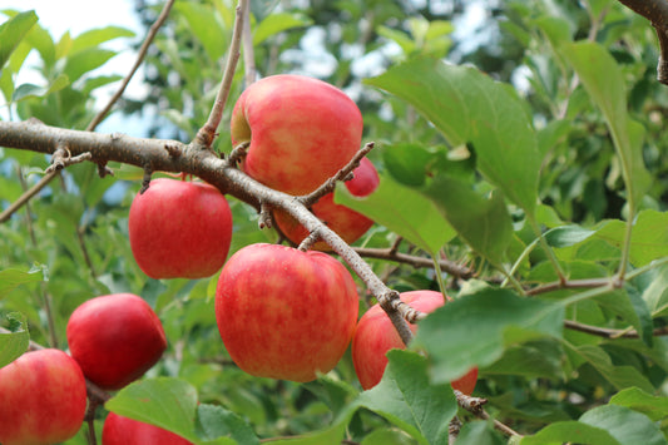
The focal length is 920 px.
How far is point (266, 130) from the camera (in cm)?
58.3
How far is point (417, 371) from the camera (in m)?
0.444
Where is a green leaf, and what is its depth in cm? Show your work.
Location: (474, 120)
Endpoints: (406, 62), (537, 176)
Apparent size = sqrt((537 - 406)^2 + (176 - 62)^2) = 174 px
True size: about 8.2 cm
Distance from the camera = focal length * true size / apparent size = 920 * 8.2 / 174 = 43.4 cm
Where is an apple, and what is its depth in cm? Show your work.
Location: (285, 311)
Endpoints: (218, 282), (350, 339)
Apparent size = sqrt((350 - 218)^2 + (339 - 282)^2) = 144 px
True size: about 7.9 cm
Distance from the camera = focal length * true size / apparent size = 920 * 7.9 / 144 = 50.5 cm
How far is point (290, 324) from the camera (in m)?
0.505
